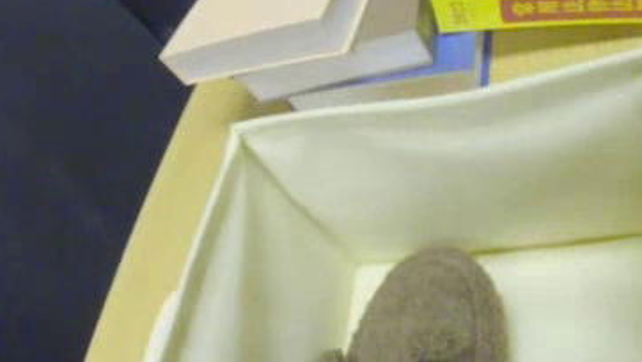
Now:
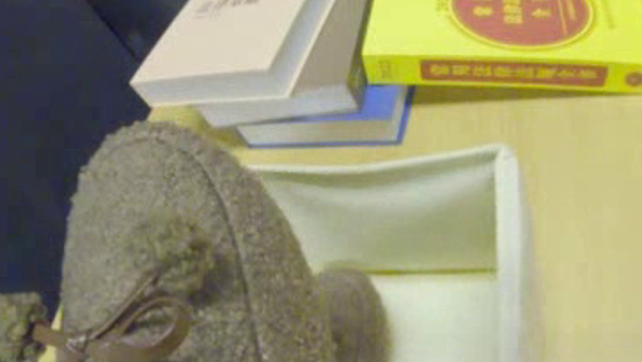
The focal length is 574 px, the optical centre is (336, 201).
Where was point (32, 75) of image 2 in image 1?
[61, 73]
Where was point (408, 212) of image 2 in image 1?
[535, 157]
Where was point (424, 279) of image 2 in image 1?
[544, 253]
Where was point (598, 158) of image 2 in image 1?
out of view
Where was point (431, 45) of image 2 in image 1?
out of view
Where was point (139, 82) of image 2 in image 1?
[171, 55]
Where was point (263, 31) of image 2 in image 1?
out of view
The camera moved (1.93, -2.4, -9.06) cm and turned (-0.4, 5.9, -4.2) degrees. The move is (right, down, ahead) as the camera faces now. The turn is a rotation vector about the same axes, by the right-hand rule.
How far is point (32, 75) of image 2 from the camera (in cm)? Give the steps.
Same point in image 1: (61, 73)
Lens distortion: too large to triangulate
Depth by eye ≈ 83.1 cm
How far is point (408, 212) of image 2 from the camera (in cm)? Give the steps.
Same point in image 1: (535, 157)
Lens distortion: too large to triangulate
Depth by eye ≈ 32.6 cm
